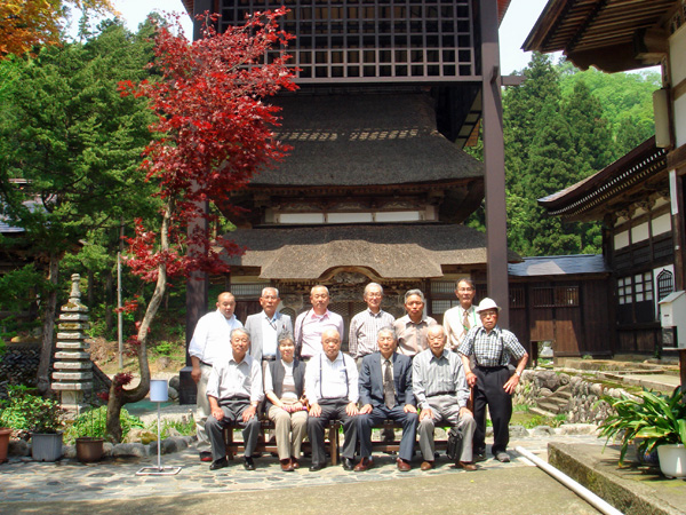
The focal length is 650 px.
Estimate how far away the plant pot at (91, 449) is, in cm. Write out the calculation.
Edge pixels: (76, 449), (103, 449)
Real size ≈ 30.2 cm
Apparent size = 103 - 76 = 27 px
Distance = focal length * real size / apparent size = 650 * 30.2 / 27 = 727.0 cm
